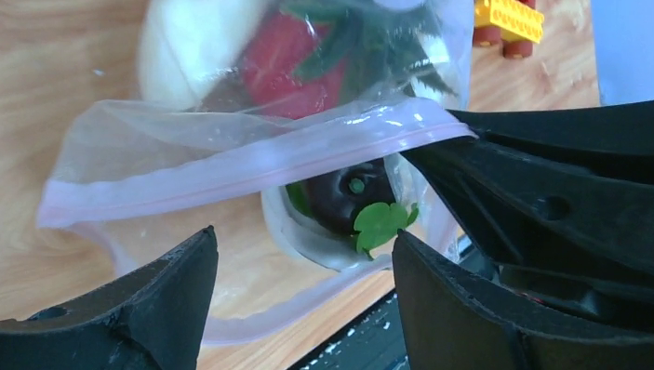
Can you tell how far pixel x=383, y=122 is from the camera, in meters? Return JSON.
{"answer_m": 0.125}
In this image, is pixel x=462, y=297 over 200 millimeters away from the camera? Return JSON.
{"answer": false}
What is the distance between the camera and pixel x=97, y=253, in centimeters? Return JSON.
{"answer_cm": 21.9}
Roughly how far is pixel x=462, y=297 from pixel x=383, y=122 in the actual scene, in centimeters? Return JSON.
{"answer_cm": 5.8}
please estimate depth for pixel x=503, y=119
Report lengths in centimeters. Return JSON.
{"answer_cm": 13.9}
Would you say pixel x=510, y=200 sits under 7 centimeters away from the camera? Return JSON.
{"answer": false}
